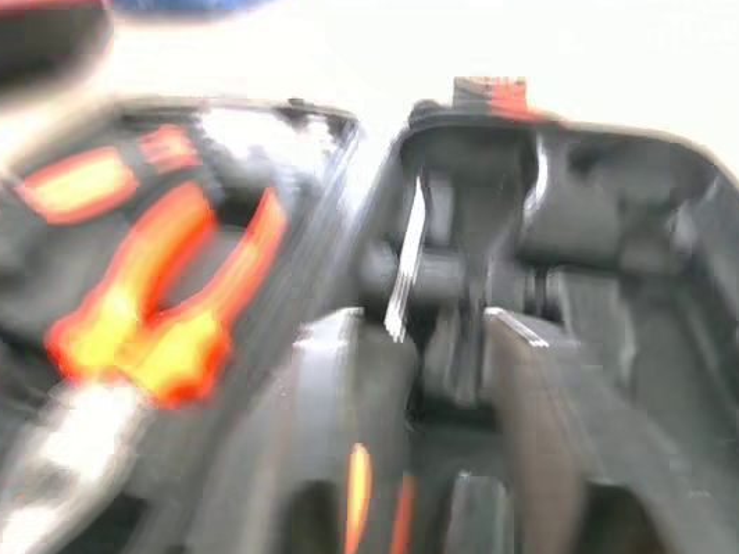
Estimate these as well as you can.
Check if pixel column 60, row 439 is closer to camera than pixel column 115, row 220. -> Yes.
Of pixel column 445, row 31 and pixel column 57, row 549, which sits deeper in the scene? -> Pixel column 445, row 31.
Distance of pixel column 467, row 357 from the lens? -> 6.0 inches.
